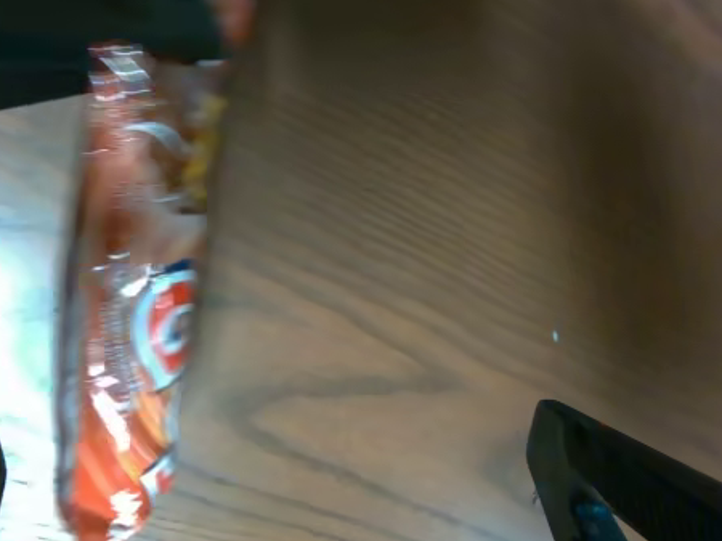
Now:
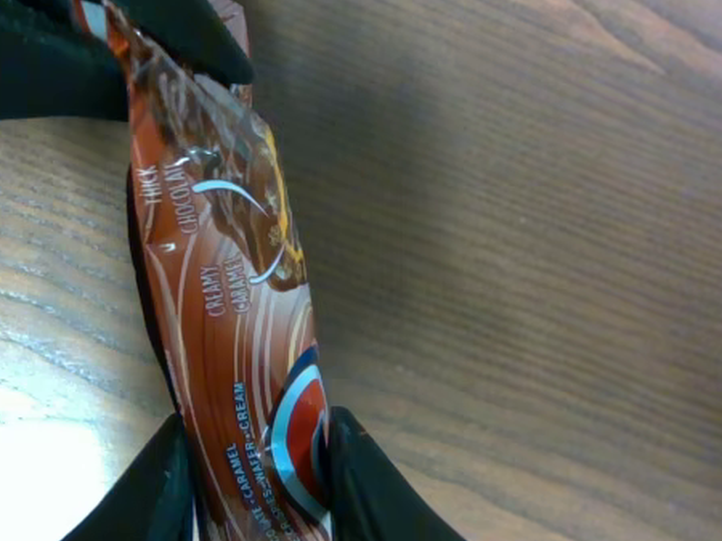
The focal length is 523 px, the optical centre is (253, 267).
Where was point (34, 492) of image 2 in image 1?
[22, 278]
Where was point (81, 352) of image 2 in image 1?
[58, 182]
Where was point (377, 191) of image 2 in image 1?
[312, 76]
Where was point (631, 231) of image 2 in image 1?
[521, 136]
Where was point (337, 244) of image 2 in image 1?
[271, 118]
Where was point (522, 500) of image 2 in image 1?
[378, 326]
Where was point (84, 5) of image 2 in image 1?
moved
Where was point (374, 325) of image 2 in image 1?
[291, 187]
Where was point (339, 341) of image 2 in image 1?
[261, 196]
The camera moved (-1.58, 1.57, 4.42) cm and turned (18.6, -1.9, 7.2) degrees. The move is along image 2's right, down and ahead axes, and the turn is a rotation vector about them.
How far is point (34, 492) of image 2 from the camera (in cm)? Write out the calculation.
Match in image 1: (22, 278)
Lens distortion: small
With the camera's turn undone = (22, 278) rotated by (-18.6, 1.9, -7.2) degrees = (41, 484)
Parallax in y = 484 - 492 = -8 px, too small to triangulate
Depth by eye: about 13.8 cm
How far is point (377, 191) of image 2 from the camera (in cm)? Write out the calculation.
Match in image 1: (312, 76)
Lens distortion: small
With the camera's turn undone = (312, 76) rotated by (-18.6, 1.9, -7.2) degrees = (313, 246)
Parallax in x = 313 - 377 = -64 px
Pixels from centre = 313 - 253 = 60 px
Depth = (focal length * move right - pixels from centre * move ahead) / parallax = (523 * (-1.58) - 60 * 4.42) / (-64) = (-826.34 - 265.2) / (-64) = -1091.54 / (-64) = 17.1 cm
